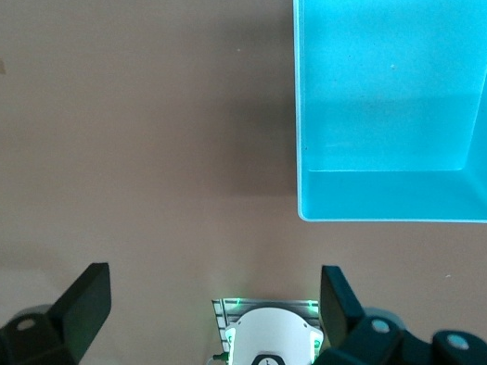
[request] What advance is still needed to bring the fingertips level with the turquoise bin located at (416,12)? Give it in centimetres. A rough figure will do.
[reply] roughly 27 cm
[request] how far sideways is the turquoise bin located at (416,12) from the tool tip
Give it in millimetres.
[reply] right 213 mm
